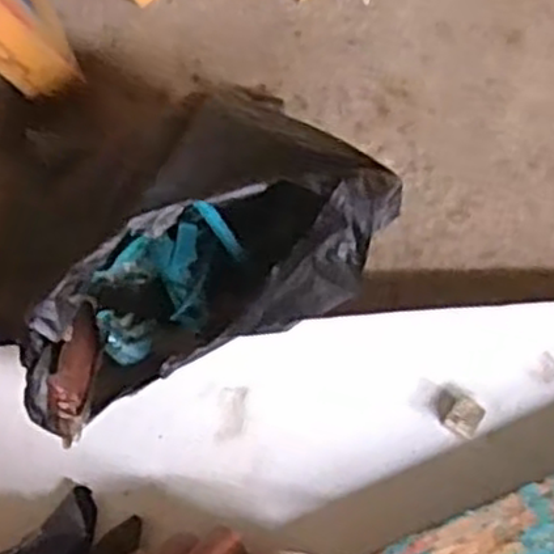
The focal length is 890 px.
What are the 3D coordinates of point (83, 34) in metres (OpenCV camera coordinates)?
(-0.152, -0.190, 0.688)

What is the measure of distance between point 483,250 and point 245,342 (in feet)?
0.600

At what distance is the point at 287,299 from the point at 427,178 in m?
0.223

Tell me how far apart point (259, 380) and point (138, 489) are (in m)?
0.101

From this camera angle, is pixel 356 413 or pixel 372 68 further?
pixel 372 68

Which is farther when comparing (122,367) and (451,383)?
(451,383)

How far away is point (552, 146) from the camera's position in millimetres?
664

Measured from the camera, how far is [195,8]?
702 millimetres

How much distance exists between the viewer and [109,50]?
687 mm

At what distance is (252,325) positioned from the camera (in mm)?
485

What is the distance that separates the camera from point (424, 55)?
0.687 m

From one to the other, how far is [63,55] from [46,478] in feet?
0.952

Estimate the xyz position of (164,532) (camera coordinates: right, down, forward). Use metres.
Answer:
(-0.069, 0.156, 0.543)

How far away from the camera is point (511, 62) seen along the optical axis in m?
0.688

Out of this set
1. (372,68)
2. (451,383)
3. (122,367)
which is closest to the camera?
(122,367)

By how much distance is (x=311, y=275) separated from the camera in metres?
0.461

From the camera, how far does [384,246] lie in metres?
0.643

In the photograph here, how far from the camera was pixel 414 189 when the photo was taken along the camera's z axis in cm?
64.8

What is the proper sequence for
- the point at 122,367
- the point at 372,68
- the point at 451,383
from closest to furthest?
1. the point at 122,367
2. the point at 451,383
3. the point at 372,68

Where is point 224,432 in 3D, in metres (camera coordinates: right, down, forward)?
(-0.033, 0.097, 0.558)

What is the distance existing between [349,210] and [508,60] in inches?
12.14

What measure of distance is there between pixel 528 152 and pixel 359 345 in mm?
205
